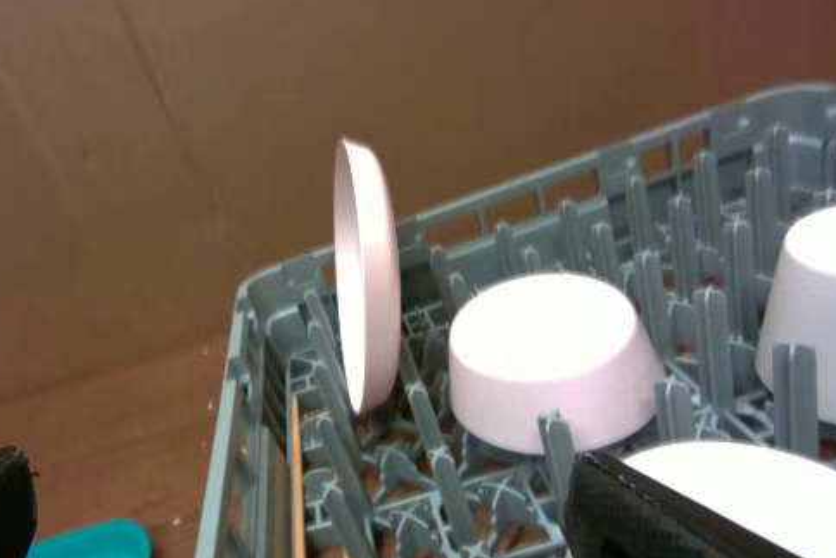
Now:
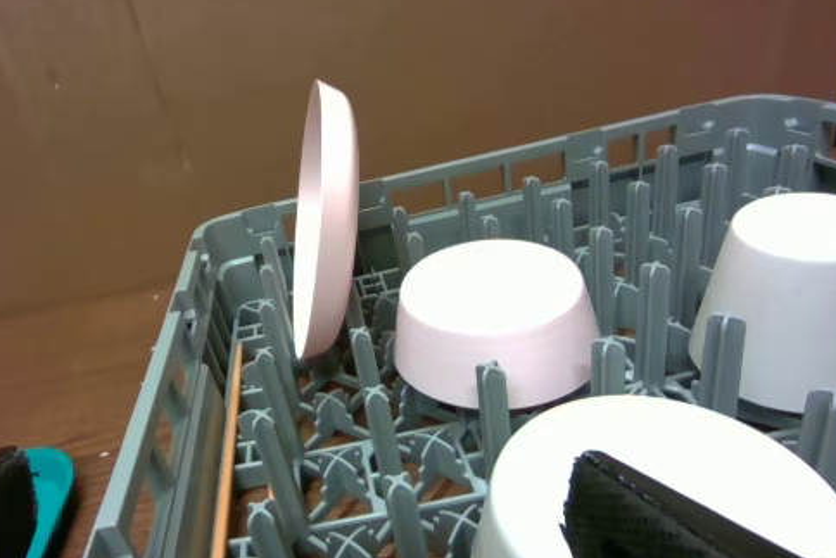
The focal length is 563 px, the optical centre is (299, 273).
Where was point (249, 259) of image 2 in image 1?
[294, 311]
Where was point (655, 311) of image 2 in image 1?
[715, 337]
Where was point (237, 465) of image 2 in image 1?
[308, 527]
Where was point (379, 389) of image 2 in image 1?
[443, 451]
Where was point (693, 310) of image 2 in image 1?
[755, 321]
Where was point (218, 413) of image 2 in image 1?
[282, 473]
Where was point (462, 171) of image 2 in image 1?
[494, 200]
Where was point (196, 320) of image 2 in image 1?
[251, 383]
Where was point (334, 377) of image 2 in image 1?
[392, 425]
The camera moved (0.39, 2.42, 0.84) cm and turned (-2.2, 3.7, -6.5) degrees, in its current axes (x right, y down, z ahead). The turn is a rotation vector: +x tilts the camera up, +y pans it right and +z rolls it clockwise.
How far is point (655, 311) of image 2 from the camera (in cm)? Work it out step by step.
Same point in image 1: (715, 337)
Lens distortion: small
Corrected for the turn = (715, 337) rotated by (2.2, -3.7, 6.5) degrees = (651, 355)
Shift in y = 355 - 311 = 44 px
Pixels from centre = 355 - 273 = 82 px
Depth = (focal length * move down - pixels from centre * move ahead) / shift = (563 * 2.42 - 82 * 0.84) / 44 = (1362.46 - 68.88) / 44 = 1293.58 / 44 = 29.4 cm
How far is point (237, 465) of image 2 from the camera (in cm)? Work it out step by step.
Same point in image 1: (308, 527)
Lens distortion: small
Corrected for the turn = (308, 527) rotated by (2.2, -3.7, 6.5) degrees = (245, 499)
Shift in y = 499 - 465 = 34 px
Pixels from centre = 499 - 273 = 226 px
Depth = (focal length * move down - pixels from centre * move ahead) / shift = (563 * 2.42 - 226 * 0.84) / 34 = (1362.46 - 189.84) / 34 = 1172.62 / 34 = 34.5 cm
